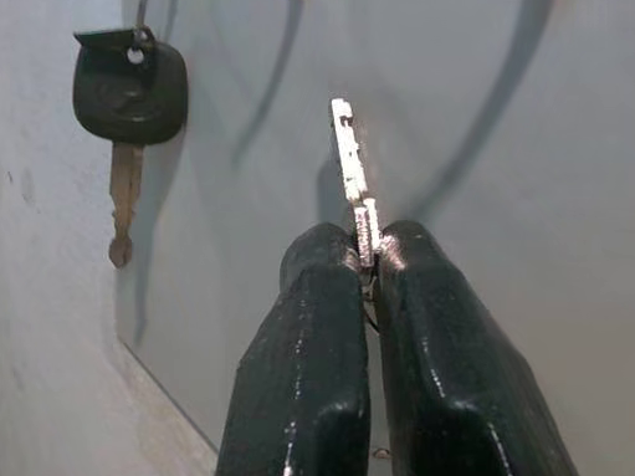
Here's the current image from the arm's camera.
Does the camera see point column 420, row 105 at a greater distance than point column 286, row 211?
no

Which is the more distant of point column 352, row 326 and point column 379, row 116?
point column 379, row 116

From the camera's point of view, which is nearer: point column 303, row 320 or point column 428, row 97?
point column 303, row 320

Guess how far point column 328, row 329 is from the lens.
roughly 6.6 cm

need distance point column 286, row 211 to point column 428, row 97
roughly 5.0 cm

